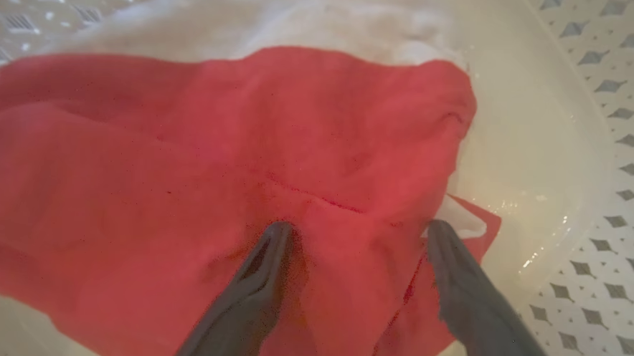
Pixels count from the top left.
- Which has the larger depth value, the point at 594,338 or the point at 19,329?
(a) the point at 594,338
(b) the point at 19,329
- (b) the point at 19,329
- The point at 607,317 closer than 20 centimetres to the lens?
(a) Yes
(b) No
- (a) Yes
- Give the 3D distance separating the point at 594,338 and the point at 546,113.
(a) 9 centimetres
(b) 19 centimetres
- (a) 9 centimetres
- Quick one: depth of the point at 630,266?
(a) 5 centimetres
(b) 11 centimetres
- (b) 11 centimetres
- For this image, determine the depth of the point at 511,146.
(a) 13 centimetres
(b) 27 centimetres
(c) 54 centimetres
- (a) 13 centimetres
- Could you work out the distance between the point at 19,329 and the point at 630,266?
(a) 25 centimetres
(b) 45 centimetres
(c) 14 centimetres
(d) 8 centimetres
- (a) 25 centimetres
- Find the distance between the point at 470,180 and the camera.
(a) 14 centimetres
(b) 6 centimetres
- (a) 14 centimetres
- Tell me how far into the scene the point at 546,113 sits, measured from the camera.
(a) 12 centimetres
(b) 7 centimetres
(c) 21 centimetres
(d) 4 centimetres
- (a) 12 centimetres
